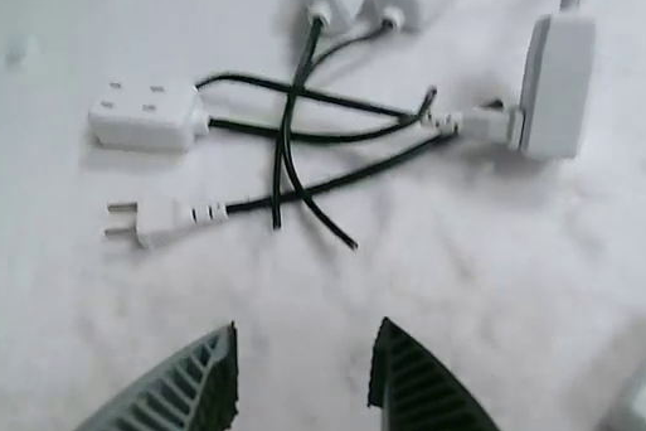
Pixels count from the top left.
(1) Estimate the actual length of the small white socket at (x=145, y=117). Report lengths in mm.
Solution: Somewhere around 55 mm.
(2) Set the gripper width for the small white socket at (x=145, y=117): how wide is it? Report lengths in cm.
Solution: About 3.0 cm, judging by the image.
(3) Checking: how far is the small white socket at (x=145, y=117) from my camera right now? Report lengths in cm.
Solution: I'd estimate 25.9 cm.
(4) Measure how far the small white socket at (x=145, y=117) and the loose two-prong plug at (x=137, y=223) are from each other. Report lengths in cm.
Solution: I get 5.3 cm.
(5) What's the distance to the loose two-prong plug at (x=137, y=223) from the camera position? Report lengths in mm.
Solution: Approximately 237 mm.
